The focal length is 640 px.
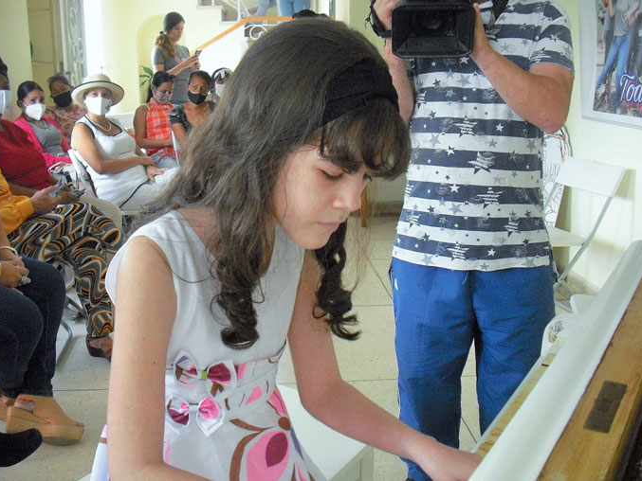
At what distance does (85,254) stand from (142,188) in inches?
47.2

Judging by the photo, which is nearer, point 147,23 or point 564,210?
point 564,210

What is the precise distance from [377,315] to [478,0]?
2275mm

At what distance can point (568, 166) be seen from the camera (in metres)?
3.54

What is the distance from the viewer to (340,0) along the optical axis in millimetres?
6038

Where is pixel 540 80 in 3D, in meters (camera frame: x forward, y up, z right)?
(1.30, 0.33, 0.45)

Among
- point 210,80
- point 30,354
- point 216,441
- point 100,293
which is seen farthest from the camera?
point 210,80

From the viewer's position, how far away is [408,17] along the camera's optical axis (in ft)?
4.41

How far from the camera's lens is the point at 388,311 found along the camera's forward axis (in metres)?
3.47

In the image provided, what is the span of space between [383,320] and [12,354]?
1.81 m

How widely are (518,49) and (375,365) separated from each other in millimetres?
1754

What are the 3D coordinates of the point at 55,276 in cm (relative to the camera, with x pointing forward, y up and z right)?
(252, -14, -105)

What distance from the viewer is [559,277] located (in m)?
3.46

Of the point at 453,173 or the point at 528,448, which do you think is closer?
the point at 528,448

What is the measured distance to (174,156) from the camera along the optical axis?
5231 millimetres

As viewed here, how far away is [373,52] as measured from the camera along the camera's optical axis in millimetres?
922

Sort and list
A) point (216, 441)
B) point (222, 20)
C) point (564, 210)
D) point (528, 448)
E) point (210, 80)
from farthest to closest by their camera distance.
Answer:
1. point (222, 20)
2. point (210, 80)
3. point (564, 210)
4. point (216, 441)
5. point (528, 448)

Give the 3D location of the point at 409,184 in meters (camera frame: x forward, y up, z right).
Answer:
(1.47, 0.13, 0.20)

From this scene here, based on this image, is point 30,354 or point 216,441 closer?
point 216,441

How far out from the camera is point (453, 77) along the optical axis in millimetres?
1382

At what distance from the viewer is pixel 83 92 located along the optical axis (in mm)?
4053

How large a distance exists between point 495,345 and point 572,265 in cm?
212

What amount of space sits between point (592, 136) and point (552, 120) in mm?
2427
